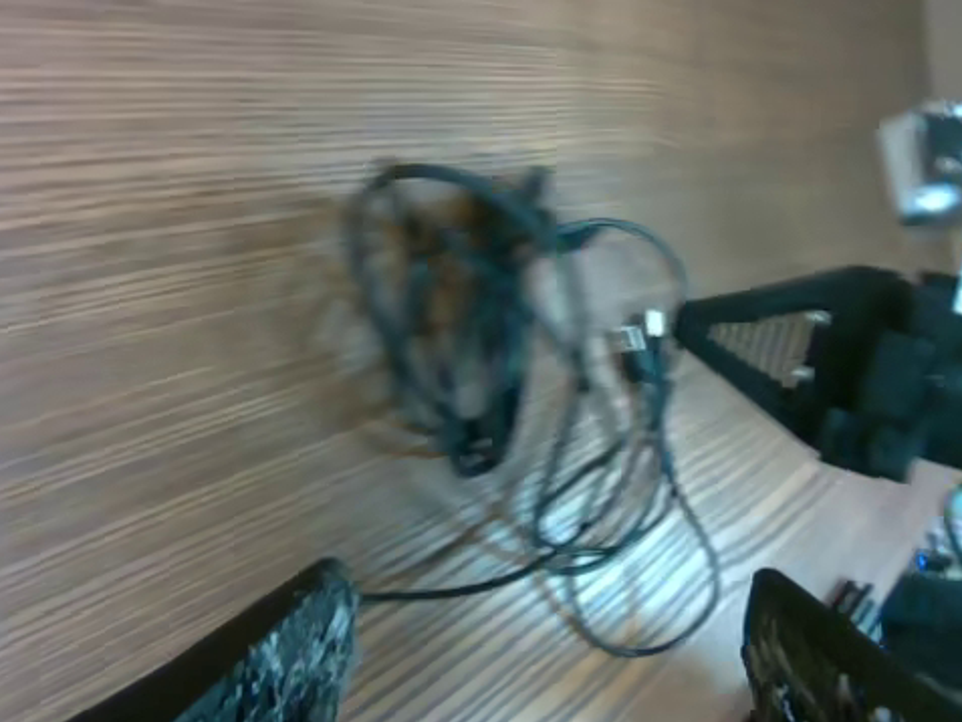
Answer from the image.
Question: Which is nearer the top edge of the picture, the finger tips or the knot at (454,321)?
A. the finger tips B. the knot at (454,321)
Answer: B. the knot at (454,321)

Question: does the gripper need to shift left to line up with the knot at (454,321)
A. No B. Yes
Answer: B. Yes

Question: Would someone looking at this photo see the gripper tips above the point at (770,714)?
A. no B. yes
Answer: B. yes

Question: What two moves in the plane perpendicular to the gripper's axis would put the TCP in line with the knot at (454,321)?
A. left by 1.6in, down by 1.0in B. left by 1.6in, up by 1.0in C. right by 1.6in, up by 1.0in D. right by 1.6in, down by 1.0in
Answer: A. left by 1.6in, down by 1.0in

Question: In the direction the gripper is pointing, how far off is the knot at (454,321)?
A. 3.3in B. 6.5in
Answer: B. 6.5in

